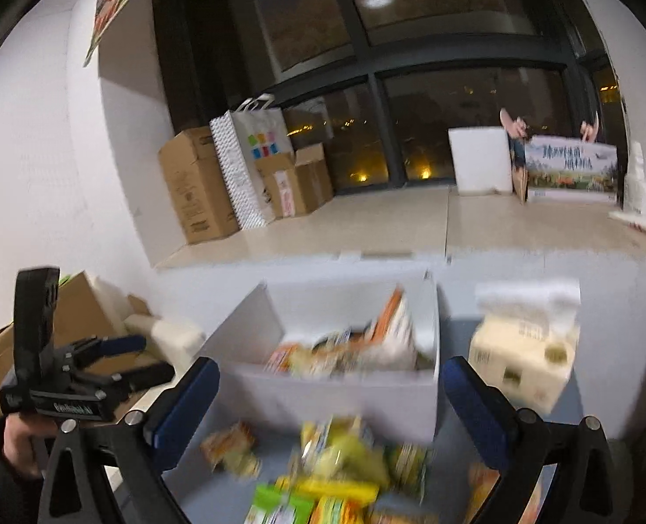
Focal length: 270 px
The distance between the lens and point 114,314 is 1033 mm.
The distance between the lens and point 169,78 is 814 mm.
The distance between the lens and point 167,188 is 871 mm.
